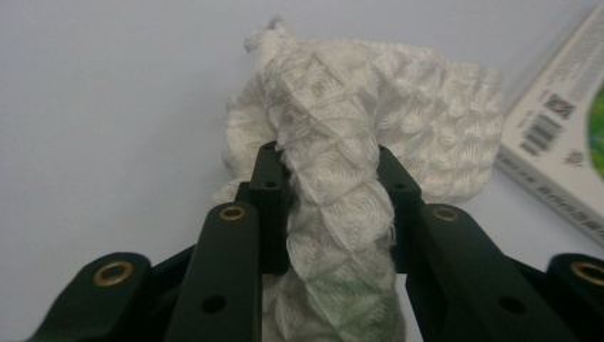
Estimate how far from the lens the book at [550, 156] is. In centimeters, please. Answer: ~16.4 centimeters
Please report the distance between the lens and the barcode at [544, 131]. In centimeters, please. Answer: ~16.9 centimeters
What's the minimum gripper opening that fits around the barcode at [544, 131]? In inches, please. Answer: ~0.5 inches
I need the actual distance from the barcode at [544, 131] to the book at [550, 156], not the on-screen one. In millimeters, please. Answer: ~15 millimeters
